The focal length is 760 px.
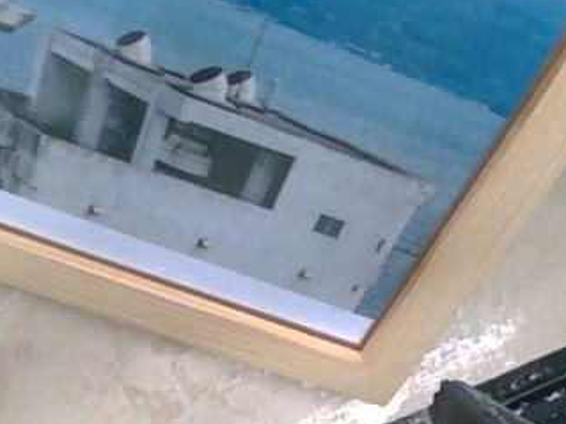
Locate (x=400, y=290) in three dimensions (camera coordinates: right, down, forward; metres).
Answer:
(0.043, 0.029, 0.284)

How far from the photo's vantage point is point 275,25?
23.3 cm

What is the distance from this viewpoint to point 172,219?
274 mm

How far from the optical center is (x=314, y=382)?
11.93 inches

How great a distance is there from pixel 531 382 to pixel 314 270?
129mm

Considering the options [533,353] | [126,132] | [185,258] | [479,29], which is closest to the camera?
[479,29]

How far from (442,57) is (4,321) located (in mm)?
192

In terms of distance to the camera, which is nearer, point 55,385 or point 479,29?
point 479,29

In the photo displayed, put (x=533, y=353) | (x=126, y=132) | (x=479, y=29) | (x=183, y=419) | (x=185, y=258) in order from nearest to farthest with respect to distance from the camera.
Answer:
1. (x=479, y=29)
2. (x=126, y=132)
3. (x=185, y=258)
4. (x=183, y=419)
5. (x=533, y=353)

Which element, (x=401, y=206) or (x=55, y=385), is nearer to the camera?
(x=401, y=206)

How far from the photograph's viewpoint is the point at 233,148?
0.257 meters

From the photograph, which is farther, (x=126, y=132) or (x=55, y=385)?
(x=55, y=385)

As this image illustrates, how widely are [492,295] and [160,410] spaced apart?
15.4cm

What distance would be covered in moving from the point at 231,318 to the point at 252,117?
0.271 ft

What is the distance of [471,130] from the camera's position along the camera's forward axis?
0.815 ft

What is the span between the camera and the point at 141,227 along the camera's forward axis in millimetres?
276

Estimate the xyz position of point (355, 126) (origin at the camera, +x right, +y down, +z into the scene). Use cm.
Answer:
(2.3, -2.7, 25.0)

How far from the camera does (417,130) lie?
249 millimetres

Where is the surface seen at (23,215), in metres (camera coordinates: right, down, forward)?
(-0.095, 0.002, 0.277)

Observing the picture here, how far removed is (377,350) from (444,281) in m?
0.041

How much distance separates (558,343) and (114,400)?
0.198 metres

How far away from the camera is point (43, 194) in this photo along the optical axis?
0.889ft

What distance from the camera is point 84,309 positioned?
29.2 cm
